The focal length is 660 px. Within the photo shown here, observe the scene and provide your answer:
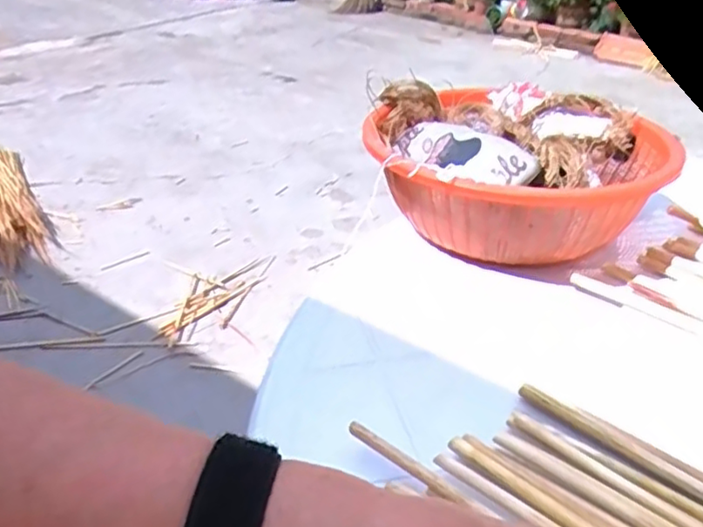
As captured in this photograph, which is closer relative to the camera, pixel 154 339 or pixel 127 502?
pixel 127 502

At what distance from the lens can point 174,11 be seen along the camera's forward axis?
263.2cm

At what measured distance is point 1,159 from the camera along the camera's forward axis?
7.574 ft

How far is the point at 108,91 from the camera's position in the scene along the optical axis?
260.1cm

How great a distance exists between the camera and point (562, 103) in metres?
0.586

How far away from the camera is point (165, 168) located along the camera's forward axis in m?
2.345

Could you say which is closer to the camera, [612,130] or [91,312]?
[612,130]

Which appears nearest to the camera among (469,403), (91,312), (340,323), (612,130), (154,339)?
(469,403)

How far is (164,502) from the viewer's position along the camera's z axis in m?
0.193

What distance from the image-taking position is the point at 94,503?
0.623 ft

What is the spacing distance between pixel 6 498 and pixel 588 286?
431 millimetres

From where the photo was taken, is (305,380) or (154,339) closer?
(305,380)

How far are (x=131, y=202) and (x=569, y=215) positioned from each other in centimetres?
175.6

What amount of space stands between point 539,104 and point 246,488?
0.503 metres

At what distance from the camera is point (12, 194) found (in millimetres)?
2040

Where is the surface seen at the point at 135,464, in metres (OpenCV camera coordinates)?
(-0.065, 0.060, 0.197)

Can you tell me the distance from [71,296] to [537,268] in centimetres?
148.6

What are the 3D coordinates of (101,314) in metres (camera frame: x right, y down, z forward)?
(-0.645, 0.130, 1.695)

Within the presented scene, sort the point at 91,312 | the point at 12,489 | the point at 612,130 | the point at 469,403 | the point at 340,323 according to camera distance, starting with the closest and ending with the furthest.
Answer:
the point at 12,489 → the point at 469,403 → the point at 340,323 → the point at 612,130 → the point at 91,312

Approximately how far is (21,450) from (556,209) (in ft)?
1.274

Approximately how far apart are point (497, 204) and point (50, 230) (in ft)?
5.717

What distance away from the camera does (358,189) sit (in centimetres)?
201.1

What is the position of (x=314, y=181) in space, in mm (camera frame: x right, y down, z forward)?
(-114, -255, 2040)
